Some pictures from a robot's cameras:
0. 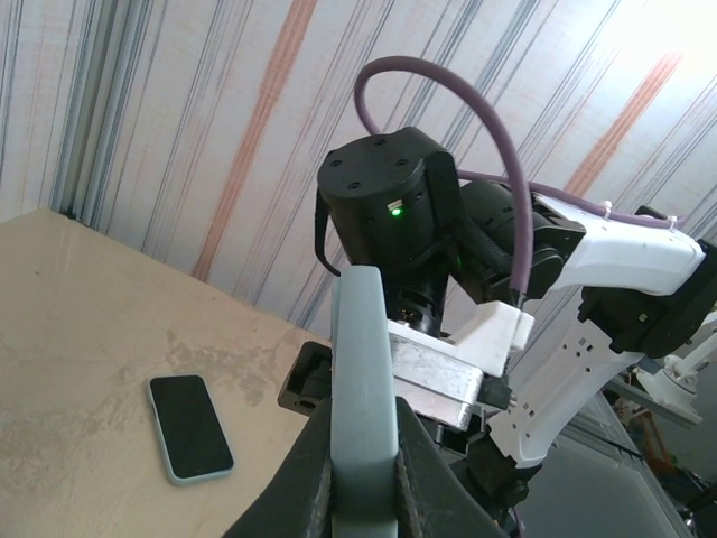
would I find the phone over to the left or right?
left
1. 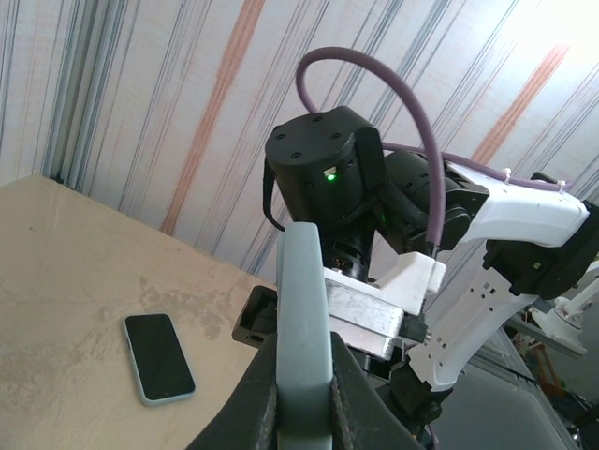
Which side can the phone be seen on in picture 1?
left
